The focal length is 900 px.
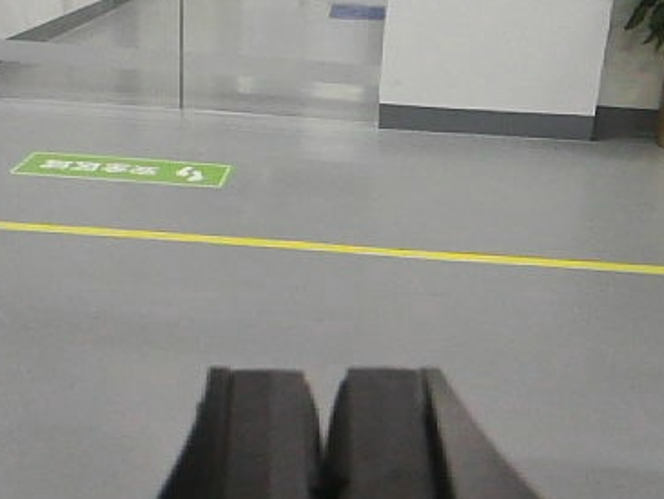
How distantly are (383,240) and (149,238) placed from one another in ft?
2.27

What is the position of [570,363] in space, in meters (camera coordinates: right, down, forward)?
(0.543, 0.259, 2.056)

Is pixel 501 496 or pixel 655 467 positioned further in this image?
pixel 655 467

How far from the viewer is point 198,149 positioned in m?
3.44

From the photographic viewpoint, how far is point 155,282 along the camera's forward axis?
2.33 m

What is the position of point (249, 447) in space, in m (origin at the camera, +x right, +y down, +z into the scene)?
(-0.009, 0.022, 0.103)

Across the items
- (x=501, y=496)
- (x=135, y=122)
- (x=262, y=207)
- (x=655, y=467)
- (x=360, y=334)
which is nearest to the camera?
(x=501, y=496)

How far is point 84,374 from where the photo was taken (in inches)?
74.63

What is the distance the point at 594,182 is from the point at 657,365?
1.36 meters

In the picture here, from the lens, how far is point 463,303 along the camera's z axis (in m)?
2.31

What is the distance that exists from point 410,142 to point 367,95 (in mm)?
390

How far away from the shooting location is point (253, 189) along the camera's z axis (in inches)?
119.36

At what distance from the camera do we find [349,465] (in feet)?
0.30

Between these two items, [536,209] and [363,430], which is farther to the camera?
[536,209]

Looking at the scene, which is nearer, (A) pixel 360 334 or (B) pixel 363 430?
(B) pixel 363 430

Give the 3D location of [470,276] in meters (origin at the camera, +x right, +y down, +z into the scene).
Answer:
(0.383, 0.074, 2.459)

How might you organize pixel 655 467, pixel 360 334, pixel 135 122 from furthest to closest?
pixel 135 122 > pixel 360 334 > pixel 655 467

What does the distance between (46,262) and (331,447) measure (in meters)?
2.39

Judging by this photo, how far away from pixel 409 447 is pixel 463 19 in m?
3.82

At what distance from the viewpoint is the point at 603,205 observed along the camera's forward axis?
3.06m

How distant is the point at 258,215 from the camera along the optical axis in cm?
282.0

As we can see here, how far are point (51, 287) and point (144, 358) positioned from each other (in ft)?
1.48

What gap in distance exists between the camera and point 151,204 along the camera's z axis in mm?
2857
